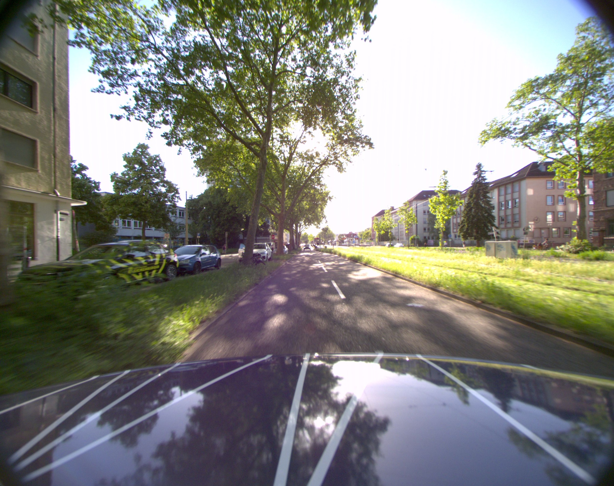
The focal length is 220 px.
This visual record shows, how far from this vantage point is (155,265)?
24.5ft

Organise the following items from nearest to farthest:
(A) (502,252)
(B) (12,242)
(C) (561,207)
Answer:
(B) (12,242), (A) (502,252), (C) (561,207)

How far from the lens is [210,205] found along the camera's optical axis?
41.1 m

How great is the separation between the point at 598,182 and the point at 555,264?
34939 millimetres

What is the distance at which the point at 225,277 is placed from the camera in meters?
9.00

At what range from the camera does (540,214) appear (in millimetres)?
43675

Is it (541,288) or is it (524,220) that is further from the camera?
(524,220)

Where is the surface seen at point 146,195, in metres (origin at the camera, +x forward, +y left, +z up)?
(25.12, 18.88, 5.77)

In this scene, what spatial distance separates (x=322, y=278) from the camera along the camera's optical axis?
1021cm

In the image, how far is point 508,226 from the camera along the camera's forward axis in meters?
47.4

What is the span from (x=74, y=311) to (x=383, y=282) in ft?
28.5

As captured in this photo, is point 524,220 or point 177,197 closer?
point 177,197

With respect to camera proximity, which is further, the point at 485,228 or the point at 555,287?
the point at 485,228

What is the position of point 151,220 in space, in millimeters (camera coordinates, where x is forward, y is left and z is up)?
(25395, 18498, 2902)

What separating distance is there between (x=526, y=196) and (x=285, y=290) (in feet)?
192

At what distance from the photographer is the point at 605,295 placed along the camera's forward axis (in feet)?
18.3

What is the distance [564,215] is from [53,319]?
6892cm

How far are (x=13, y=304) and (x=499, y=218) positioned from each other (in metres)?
67.3

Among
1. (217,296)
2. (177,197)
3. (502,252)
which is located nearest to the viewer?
(217,296)

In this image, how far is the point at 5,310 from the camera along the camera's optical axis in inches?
83.7

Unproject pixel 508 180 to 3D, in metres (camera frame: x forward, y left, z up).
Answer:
(47.22, -43.83, 14.13)

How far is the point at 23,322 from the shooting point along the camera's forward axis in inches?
90.2

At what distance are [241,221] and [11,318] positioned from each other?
4412cm
